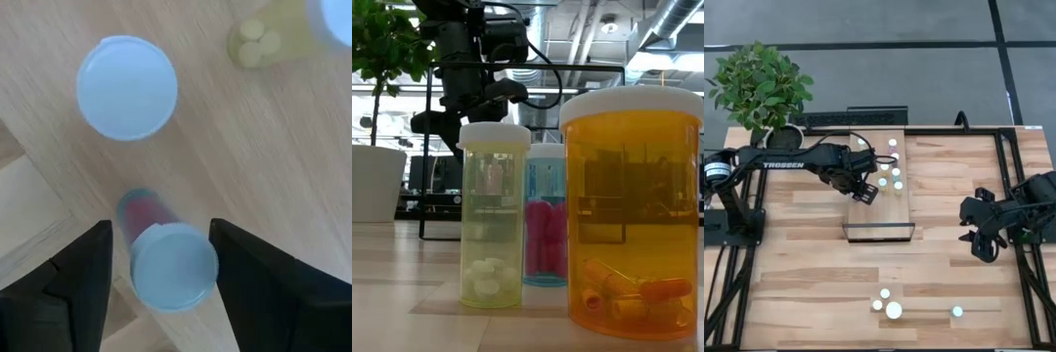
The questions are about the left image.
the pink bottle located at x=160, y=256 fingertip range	1.0 inches
